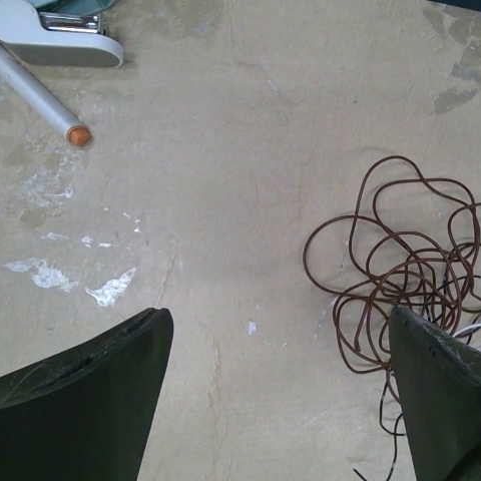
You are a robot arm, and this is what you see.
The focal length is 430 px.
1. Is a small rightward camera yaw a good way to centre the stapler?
No.
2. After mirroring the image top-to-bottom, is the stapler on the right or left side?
Left.
